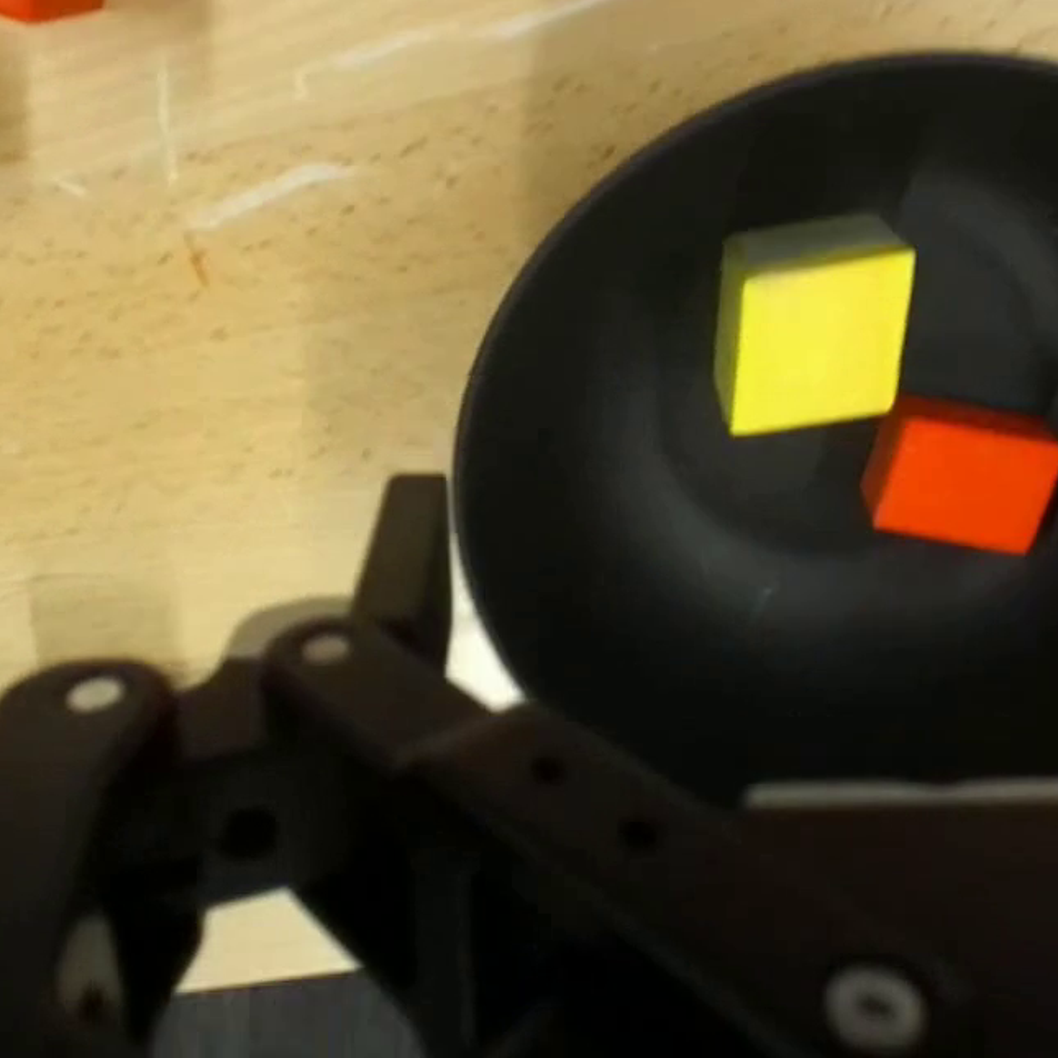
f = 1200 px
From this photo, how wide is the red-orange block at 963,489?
About 42 millimeters

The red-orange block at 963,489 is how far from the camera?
About 272 millimeters

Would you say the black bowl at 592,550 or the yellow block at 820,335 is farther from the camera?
The black bowl

